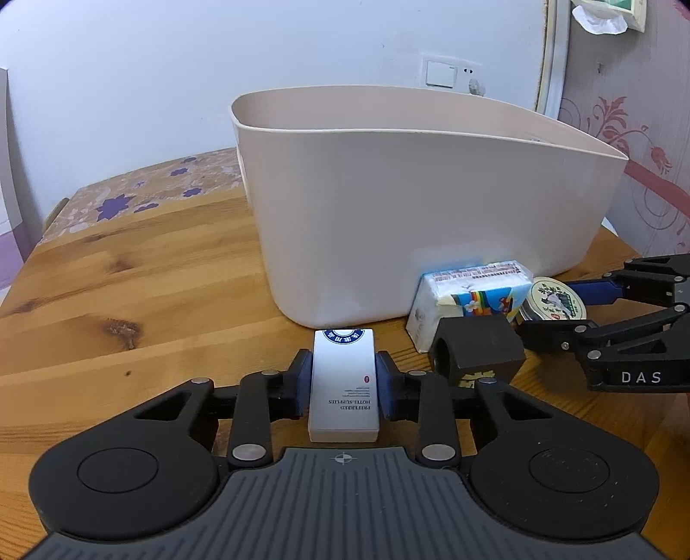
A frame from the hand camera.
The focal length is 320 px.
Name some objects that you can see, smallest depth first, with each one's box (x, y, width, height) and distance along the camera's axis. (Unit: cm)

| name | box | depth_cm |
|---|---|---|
| beige plastic bin | [231, 86, 396, 242] | 12.2 |
| tissue box | [406, 261, 126, 91] | 15.5 |
| white wall switch | [426, 61, 31, 28] | 54.2 |

